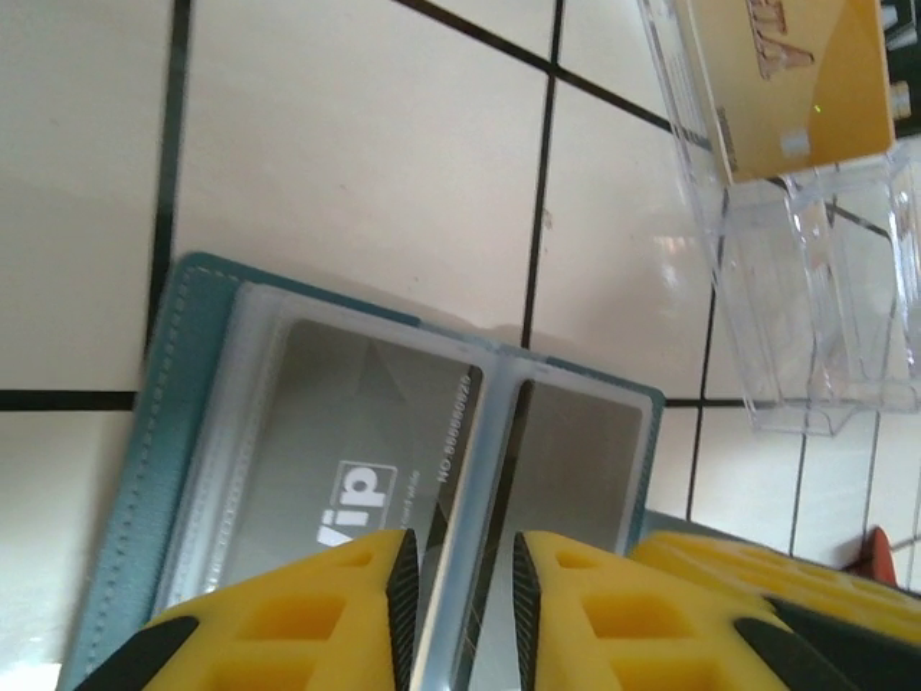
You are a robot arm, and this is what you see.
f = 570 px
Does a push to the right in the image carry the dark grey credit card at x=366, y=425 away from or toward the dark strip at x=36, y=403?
away from
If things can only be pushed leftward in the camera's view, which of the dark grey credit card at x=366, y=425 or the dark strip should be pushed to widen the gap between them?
the dark strip
